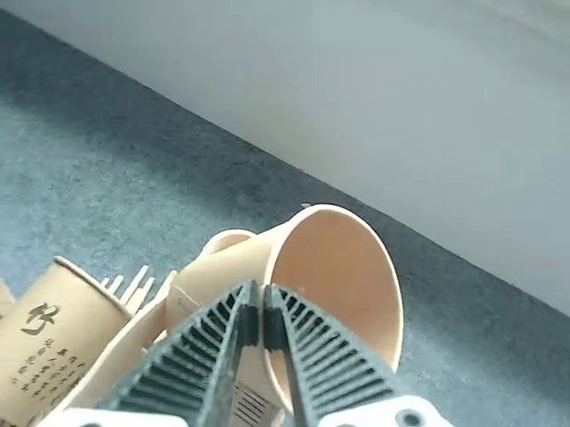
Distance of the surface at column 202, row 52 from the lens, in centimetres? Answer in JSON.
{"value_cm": 43.5}

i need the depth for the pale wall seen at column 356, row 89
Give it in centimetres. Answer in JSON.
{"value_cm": 37.3}

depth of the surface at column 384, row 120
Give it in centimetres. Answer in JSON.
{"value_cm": 38.2}

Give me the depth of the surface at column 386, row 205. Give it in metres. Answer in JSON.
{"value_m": 0.455}

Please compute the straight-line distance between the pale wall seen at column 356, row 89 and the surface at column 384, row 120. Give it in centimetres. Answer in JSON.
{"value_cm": 4.0}

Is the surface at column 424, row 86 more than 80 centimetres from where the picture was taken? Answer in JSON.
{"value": false}

